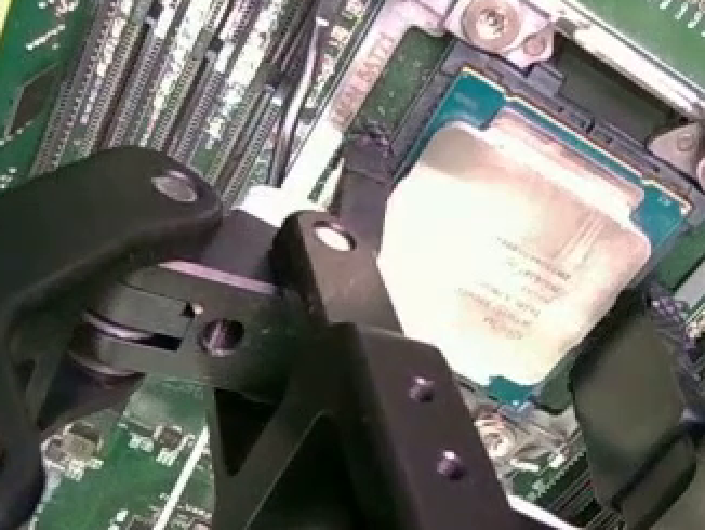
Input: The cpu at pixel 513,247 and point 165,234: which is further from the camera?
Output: The cpu at pixel 513,247
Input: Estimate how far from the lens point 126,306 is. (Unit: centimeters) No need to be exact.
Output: 10 cm
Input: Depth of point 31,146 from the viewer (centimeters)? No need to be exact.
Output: 15 cm
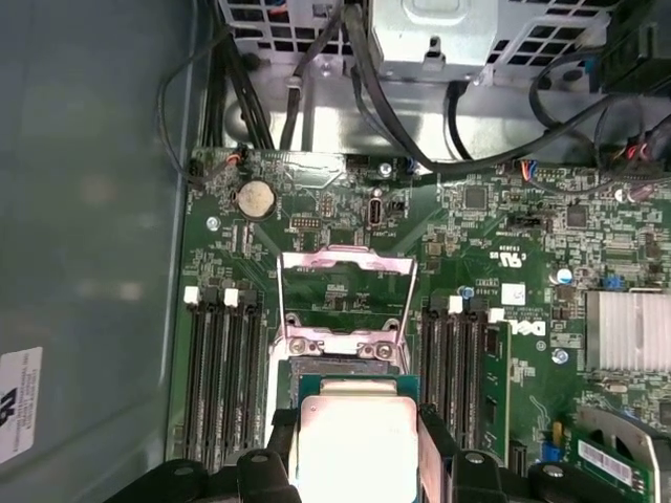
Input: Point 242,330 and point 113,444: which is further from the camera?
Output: Point 242,330
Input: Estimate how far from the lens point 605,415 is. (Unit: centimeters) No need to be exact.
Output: 18 cm
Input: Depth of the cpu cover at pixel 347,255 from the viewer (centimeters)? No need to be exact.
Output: 18 cm
